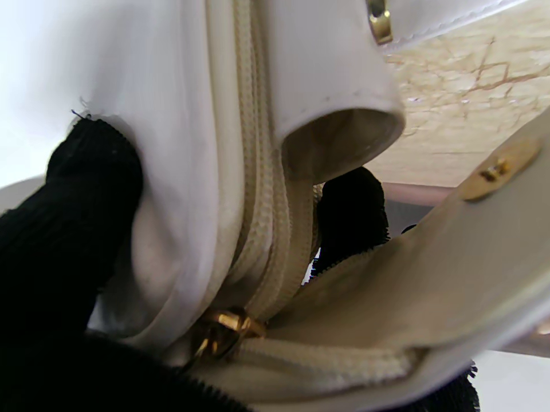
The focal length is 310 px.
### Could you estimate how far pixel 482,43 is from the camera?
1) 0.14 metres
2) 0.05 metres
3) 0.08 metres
1) 0.14 metres

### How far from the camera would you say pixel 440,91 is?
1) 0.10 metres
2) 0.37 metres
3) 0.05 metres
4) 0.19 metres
4) 0.19 metres

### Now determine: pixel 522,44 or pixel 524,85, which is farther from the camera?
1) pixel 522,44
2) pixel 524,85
2) pixel 524,85

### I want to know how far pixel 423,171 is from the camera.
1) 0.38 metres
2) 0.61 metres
1) 0.38 metres

